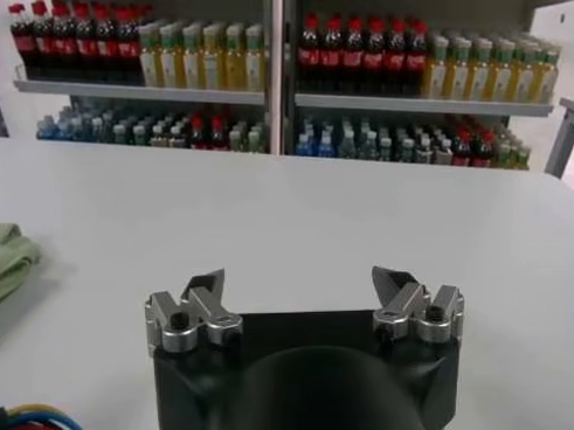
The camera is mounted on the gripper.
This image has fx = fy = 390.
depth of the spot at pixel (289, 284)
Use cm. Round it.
33
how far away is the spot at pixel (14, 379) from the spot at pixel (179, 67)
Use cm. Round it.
128
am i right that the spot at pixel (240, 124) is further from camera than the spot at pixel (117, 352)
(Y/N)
Y
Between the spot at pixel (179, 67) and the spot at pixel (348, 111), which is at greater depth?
spot at pixel (348, 111)
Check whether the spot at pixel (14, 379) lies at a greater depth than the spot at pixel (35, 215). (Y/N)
N
